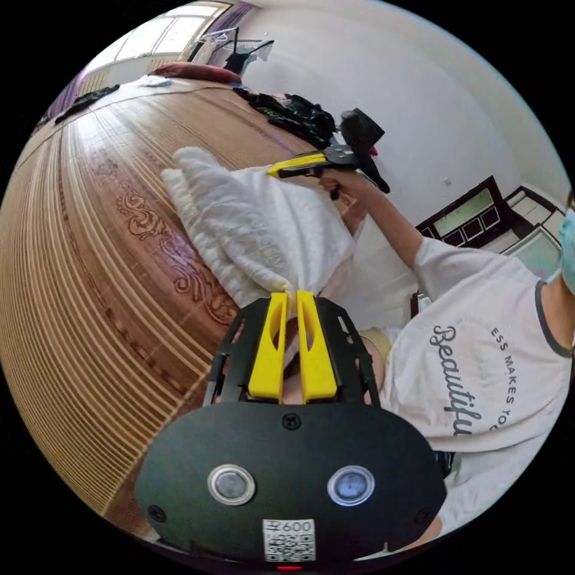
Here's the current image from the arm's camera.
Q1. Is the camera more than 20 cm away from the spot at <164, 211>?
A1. yes

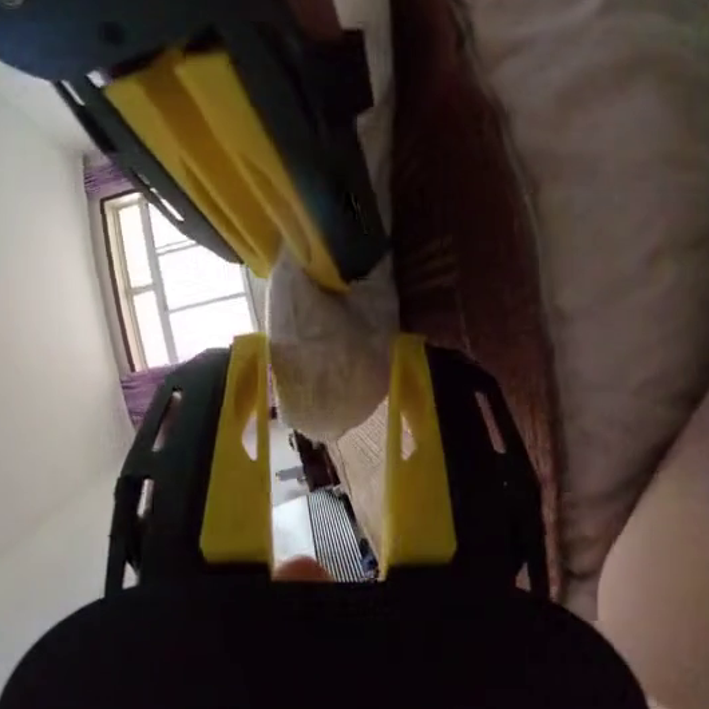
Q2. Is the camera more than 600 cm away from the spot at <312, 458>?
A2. no

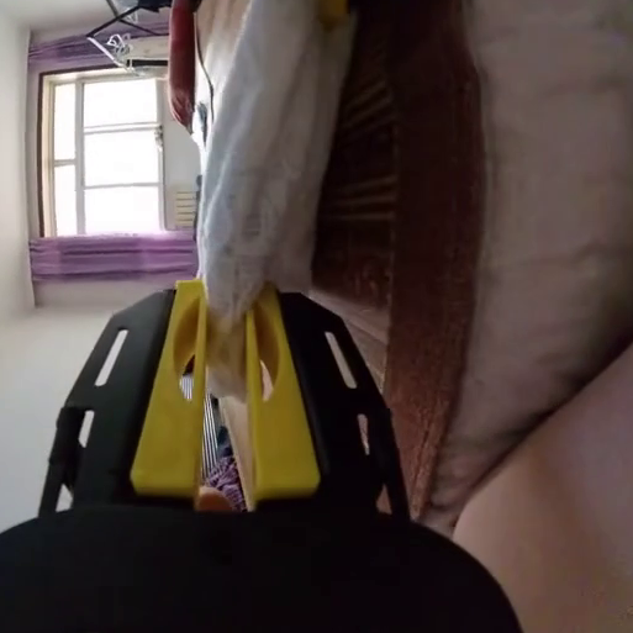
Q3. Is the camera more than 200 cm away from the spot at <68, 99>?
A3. yes

